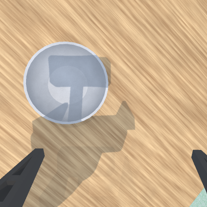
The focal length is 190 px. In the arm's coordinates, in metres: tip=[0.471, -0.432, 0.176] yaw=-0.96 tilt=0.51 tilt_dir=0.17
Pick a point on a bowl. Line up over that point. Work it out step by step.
Bowl: at (65, 83)
Spot straight below the gripper: (87, 119)
Gap right in the image: about -0.031 m
Gap up in the image: about 0.051 m
Image right, in the arm's axes = (cos(yaw), sin(yaw)) = (cos(-0.96), sin(-0.96)) = (0.574, -0.819)
Image up, in the arm's axes = (-sin(yaw), cos(yaw)) = (0.819, 0.574)
Move = gap right * image right + gap up * image up = -0.031 * (0.574, -0.819) + 0.051 * (0.819, 0.574) = (0.024, 0.055) m
Goal = tip + move = (0.471, -0.432) + (0.024, 0.055) = (0.495, -0.377) m
Distance to move = sqrt(0.024^2 + 0.055^2) = 0.060 m
Lined up already (within 0.02 m)? 0.060 >= 0.02, so no
